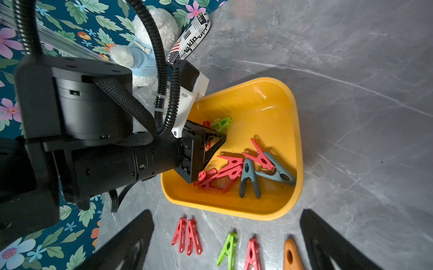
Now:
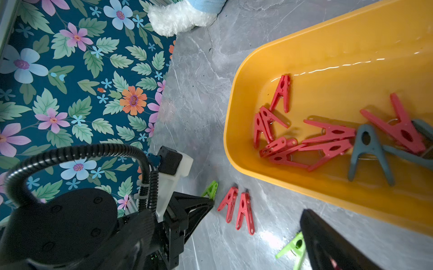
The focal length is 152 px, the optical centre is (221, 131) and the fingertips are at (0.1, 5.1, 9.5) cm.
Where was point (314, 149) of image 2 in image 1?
[224, 175]
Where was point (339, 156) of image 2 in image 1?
[237, 177]
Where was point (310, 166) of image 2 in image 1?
[223, 188]
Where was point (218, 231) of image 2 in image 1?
[175, 265]
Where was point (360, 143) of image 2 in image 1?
[244, 171]
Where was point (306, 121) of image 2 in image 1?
[218, 156]
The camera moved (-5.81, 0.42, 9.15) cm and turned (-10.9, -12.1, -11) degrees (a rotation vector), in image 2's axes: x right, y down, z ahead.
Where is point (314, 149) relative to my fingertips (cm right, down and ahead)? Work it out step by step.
Match in image 1: (224, 175)
Lens distortion: small
With the camera's turn undone = (224, 175) rotated by (10.9, 12.1, 11) degrees = (250, 148)
Disparity in x = 250 - 314 = -64 px
Pixels from centre = 250 - 221 = 29 px
Depth = (focal length · move right - pixels from centre · move ahead) / disparity = (152 · (-5.81) - 29 · 9.15) / (-64) = (-883.12 - 265.35) / (-64) = -1148.47 / (-64) = 17.9 cm
Right of the camera ≈ 10.8 cm
Down from the camera ≈ 1.9 cm
From the fingertips = (right, down, depth) - fingertips = (10.8, 1.9, 17.9) - (0.1, 5.1, 9.5) = (10.7, -3.2, 8.4) cm
Between the fingers? no
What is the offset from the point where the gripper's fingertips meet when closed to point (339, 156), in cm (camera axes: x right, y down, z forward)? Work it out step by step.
Match in image 1: (237, 177)
Lens distortion: small
With the camera's turn undone = (237, 177) rotated by (10.9, 12.1, 11) degrees = (263, 153)
Disparity in x = 263 - 339 = -76 px
Pixels from centre = 263 - 221 = 42 px
Depth = (focal length · move right - pixels from centre · move ahead) / disparity = (152 · (-5.81) - 42 · 9.15) / (-76) = (-883.12 - 384.3) / (-76) = -1267.42 / (-76) = 16.7 cm
Right of the camera ≈ 13.0 cm
Down from the camera ≈ 2.5 cm
From the fingertips = (right, down, depth) - fingertips = (13.0, 2.5, 16.7) - (0.1, 5.1, 9.5) = (12.9, -2.6, 7.2) cm
Between the fingers? no
